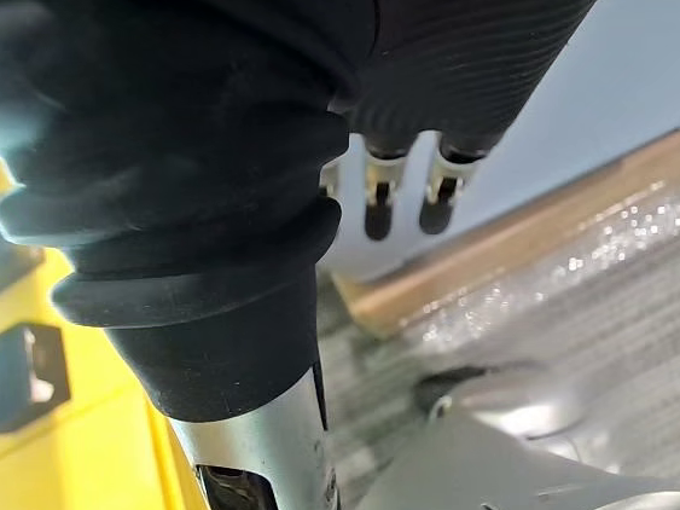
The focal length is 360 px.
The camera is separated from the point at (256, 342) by 7 centimeters.
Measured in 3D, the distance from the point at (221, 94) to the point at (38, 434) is 54 centimeters.
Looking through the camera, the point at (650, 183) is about 51 centimeters away.
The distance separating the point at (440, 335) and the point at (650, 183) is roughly 35 centimeters.
